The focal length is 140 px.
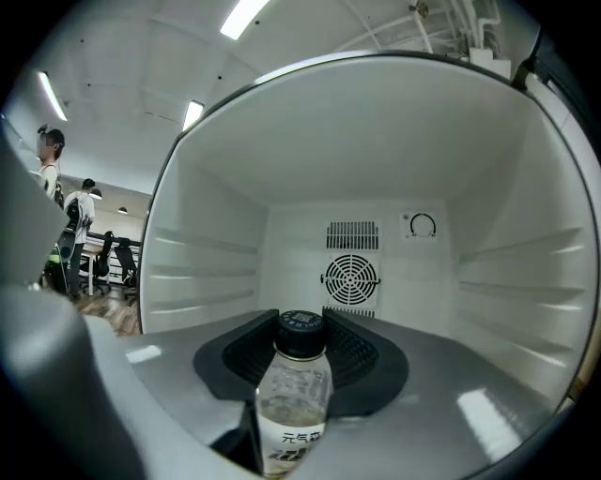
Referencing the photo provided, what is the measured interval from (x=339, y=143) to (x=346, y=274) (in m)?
0.180

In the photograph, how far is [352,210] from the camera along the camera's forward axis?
0.232 m

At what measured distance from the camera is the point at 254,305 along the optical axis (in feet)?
0.838

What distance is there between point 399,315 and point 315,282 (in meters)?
0.147

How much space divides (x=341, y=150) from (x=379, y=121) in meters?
0.049

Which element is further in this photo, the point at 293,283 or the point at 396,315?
the point at 293,283

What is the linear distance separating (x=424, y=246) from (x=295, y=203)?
0.758ft

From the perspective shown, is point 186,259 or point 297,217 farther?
point 297,217

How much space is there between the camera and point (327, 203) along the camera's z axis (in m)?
0.250

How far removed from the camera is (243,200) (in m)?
0.227

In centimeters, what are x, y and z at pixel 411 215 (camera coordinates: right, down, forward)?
(17.8, -3.8, 19.4)

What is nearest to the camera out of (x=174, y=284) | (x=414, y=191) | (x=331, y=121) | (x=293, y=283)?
(x=331, y=121)

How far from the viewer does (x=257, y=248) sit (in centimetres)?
26.9

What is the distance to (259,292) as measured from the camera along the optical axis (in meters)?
0.271

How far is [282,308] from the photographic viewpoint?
24.8 centimetres

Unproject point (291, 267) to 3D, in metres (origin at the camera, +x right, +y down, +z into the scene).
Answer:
(-0.018, 0.053, 0.254)

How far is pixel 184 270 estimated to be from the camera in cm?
13.8

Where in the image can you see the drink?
(292,398)
